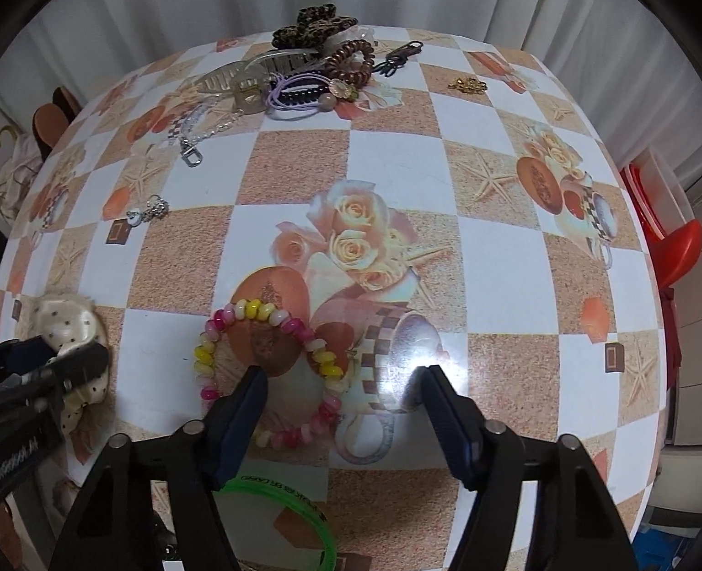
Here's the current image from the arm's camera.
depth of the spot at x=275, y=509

~0.099 metres

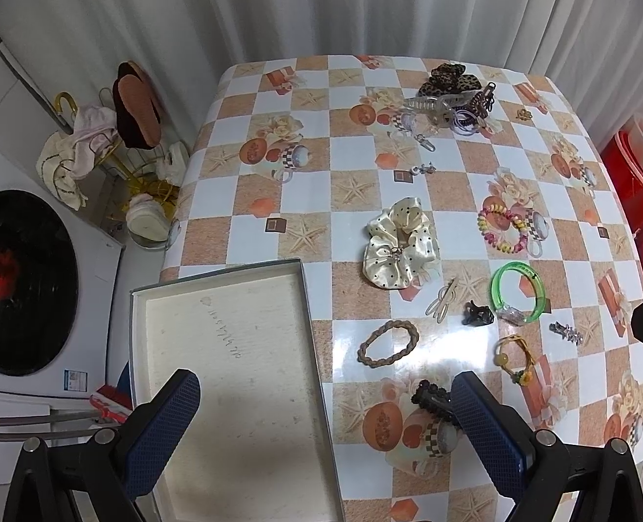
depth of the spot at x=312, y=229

~0.362 metres

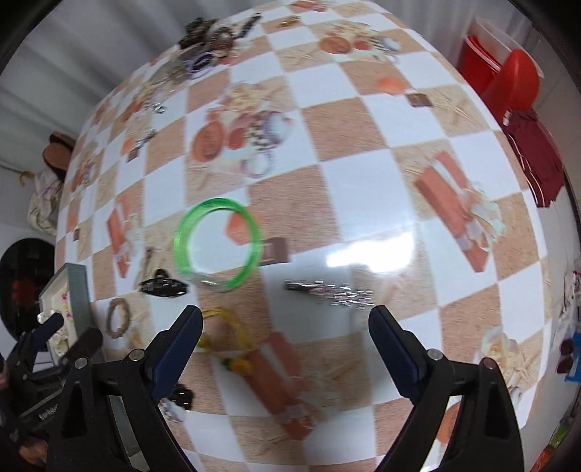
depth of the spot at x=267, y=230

~0.175 metres

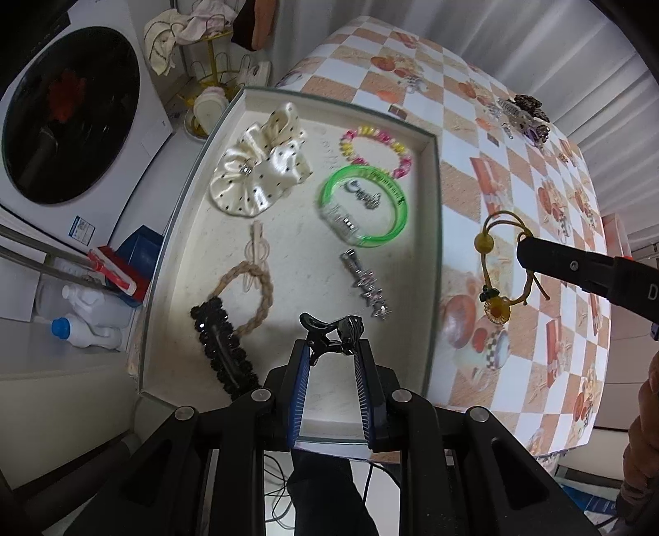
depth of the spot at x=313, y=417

~0.182 metres

